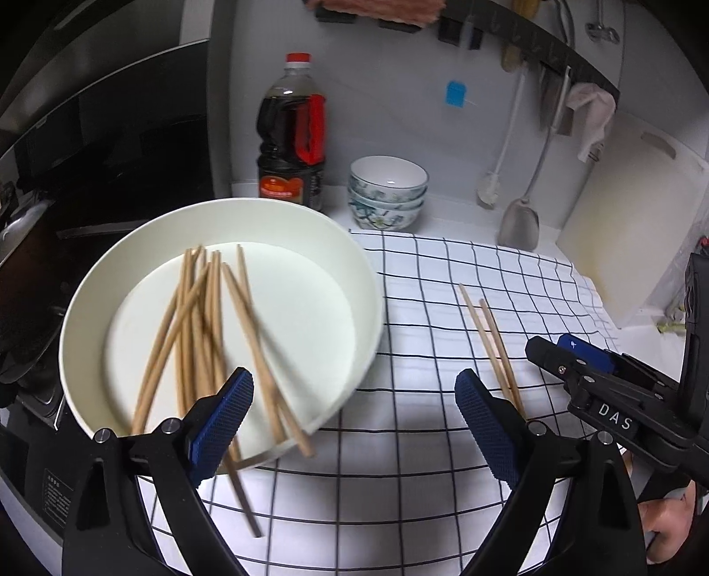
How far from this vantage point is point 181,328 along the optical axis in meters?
0.209

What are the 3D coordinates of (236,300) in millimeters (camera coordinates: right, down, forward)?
(-116, 4, 249)

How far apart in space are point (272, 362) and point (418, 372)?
0.443ft

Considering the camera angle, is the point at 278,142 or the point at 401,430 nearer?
the point at 401,430

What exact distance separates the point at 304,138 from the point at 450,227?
0.997 ft

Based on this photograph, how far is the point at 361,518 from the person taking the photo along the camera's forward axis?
14.8 centimetres

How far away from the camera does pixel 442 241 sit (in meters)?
0.384

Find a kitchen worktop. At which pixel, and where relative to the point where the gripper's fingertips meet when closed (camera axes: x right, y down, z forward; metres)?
(443, 222), offset (0.168, -0.175, 0.352)

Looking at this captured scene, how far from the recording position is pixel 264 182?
33.7cm

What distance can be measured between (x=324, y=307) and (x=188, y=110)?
33.5cm

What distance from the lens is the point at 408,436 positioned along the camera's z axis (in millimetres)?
201

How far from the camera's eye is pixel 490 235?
479 millimetres

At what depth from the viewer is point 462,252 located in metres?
0.378

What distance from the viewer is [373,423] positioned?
0.679 feet

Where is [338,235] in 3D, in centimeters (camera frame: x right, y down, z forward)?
(-1.6, -5.9, 26.0)

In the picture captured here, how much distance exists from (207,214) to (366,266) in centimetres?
20.7

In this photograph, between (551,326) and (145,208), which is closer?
(551,326)
